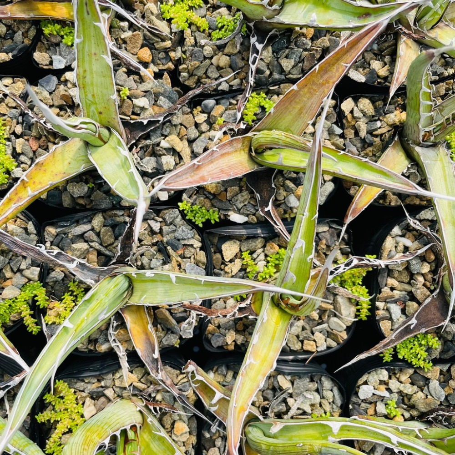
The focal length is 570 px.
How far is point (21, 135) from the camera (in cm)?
32.1
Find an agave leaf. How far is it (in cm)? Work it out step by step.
Pixel: (190, 287)
Endpoints: (116, 271), (310, 295)
Size in pixels = √((310 − 116)² + (295 − 271)²) = 195 px
True size ≈ 9.2 cm
Distance from the camera = focal length × true size ÷ size in pixels = 570 × 9.2 ÷ 195 = 26.9 cm
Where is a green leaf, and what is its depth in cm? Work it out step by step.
Pixel: (121, 174)
Endpoints: (104, 144), (138, 234)
Size in pixels = √((138 − 104)² + (234 − 144)²) = 96 px
True size ≈ 4.5 cm
Distance from the camera = focal length × true size ÷ size in pixels = 570 × 4.5 ÷ 96 = 26.7 cm
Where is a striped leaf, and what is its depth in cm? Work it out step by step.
Pixel: (371, 192)
Endpoints: (345, 223), (402, 147)
Size in pixels = √((402 − 345)² + (223 − 147)²) = 95 px
True size ≈ 5.4 cm
Distance from the camera = focal length × true size ÷ size in pixels = 570 × 5.4 ÷ 95 = 32.4 cm
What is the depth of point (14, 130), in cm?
32.0
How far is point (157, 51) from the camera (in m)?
0.332
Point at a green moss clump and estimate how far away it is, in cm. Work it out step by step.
Pixel: (356, 288)
Endpoints: (340, 262), (365, 320)
Size in pixels = √((365 − 340)² + (320 − 262)²) = 63 px
True size ≈ 3.7 cm
Distance from the camera = focal length × true size ÷ size in pixels = 570 × 3.7 ÷ 63 = 33.5 cm
